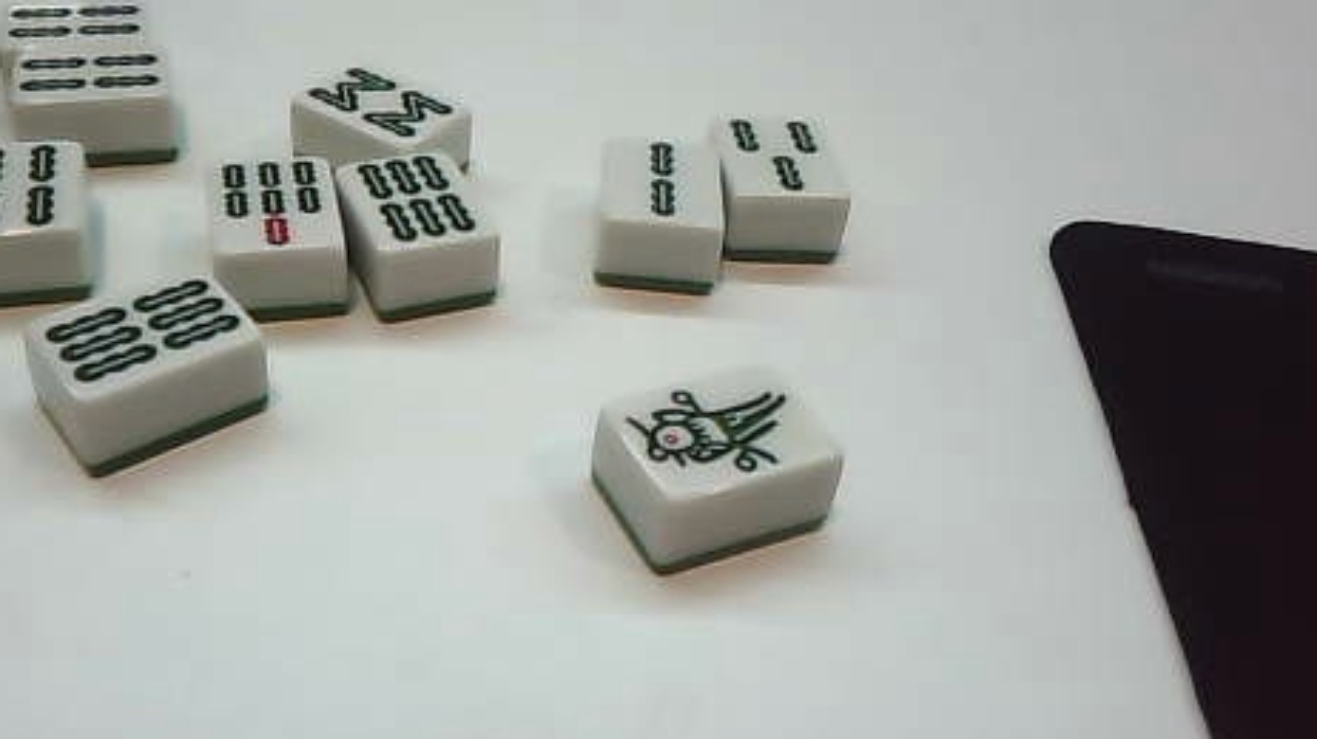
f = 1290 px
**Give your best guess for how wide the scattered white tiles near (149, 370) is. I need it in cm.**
I'd put it at 4.7 cm.

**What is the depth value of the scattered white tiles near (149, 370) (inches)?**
Its depth is about 10.8 in.

